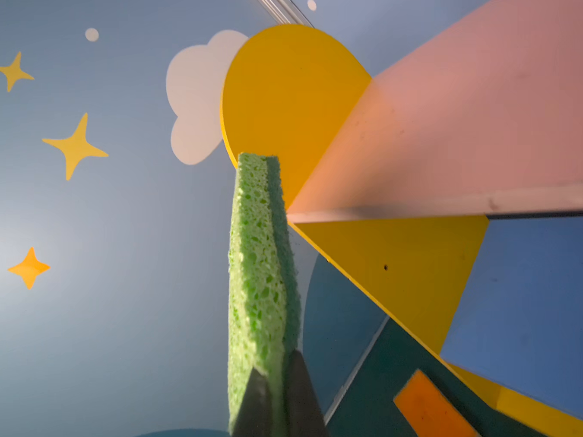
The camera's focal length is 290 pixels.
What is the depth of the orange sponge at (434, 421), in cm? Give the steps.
Actual size ~ 6.7 cm
Edges: (418, 436), (452, 405)
Size in pixels = sqrt((452 - 418)**2 + (436 - 405)**2) = 46 px
Depth = focal length * actual size / size in pixels = 290 * 6.7 / 46 = 42.2 cm
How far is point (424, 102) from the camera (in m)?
0.212
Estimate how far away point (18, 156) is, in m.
0.491
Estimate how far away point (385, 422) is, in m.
0.509
